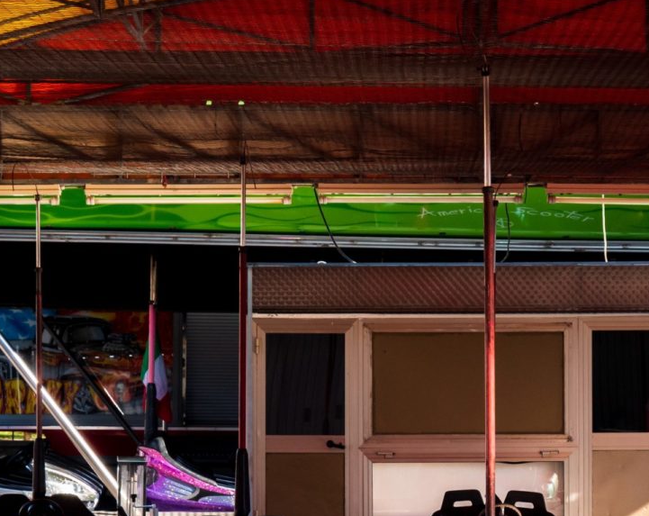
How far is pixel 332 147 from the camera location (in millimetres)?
11322

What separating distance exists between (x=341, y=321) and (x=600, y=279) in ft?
6.82

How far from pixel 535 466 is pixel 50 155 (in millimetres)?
4296

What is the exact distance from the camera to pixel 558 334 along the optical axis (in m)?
12.6

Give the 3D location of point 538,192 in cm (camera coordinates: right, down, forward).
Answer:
(231, -71, 1738)

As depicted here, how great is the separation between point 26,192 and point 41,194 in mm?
117

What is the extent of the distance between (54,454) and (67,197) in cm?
272

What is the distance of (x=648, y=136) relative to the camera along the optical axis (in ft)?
36.6

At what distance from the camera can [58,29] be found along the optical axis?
10.1m

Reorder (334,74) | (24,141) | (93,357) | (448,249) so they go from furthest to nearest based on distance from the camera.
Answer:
(93,357) > (448,249) > (24,141) > (334,74)

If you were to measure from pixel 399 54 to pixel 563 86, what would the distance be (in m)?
1.01

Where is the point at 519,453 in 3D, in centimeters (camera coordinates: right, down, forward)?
(150, 150, 1228)

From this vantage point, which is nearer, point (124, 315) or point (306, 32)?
point (306, 32)

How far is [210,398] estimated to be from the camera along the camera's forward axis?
84.4ft

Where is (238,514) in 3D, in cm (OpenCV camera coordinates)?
(-50, 150, 943)

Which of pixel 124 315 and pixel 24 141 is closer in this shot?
pixel 24 141

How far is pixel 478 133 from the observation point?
35.7 feet

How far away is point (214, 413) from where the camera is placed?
25.6 m

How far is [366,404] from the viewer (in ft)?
41.1

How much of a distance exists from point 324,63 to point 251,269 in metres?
3.64

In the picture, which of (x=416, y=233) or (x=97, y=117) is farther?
(x=416, y=233)

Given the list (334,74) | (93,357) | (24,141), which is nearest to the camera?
(334,74)

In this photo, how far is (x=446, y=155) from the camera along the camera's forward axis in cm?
1133
